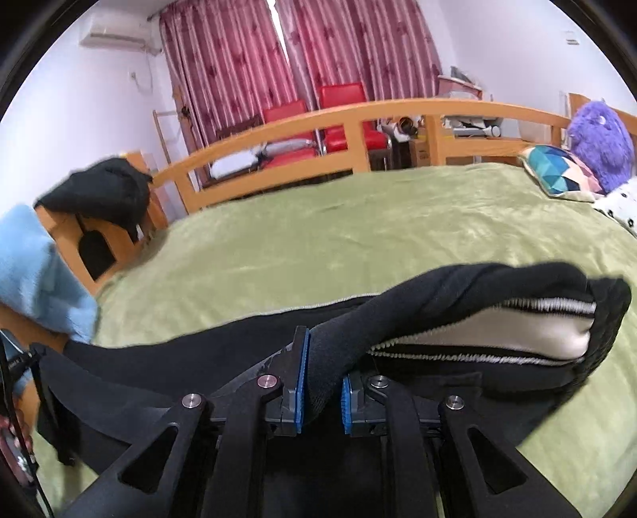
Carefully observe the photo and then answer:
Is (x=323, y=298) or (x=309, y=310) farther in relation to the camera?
(x=323, y=298)

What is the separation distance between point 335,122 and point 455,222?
0.486 metres

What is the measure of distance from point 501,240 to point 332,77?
1942 mm

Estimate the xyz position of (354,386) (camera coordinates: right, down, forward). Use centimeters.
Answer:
(1.2, 4.3, 8.4)

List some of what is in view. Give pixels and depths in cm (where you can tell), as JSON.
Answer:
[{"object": "pants", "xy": [198, 362], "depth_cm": 28.6}, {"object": "wooden rail", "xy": [319, 119], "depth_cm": 66.3}, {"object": "purple plush toy", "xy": [597, 139]}, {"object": "patterned pillow", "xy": [561, 171]}]

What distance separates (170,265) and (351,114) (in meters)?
0.706

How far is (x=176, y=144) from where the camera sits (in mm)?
1855

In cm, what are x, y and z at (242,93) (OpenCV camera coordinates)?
(-69.2, -151.9, 161.7)

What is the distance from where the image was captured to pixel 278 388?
3.05 inches

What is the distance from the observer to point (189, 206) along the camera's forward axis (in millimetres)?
852

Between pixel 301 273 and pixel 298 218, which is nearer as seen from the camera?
pixel 301 273

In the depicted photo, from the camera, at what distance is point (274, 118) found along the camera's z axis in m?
1.677

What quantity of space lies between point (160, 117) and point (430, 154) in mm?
2081

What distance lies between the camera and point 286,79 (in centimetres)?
155.8

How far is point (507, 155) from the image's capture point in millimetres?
671

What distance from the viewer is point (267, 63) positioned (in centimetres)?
146.8

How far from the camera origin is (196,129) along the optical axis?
1783 millimetres

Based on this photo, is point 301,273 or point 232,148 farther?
point 232,148
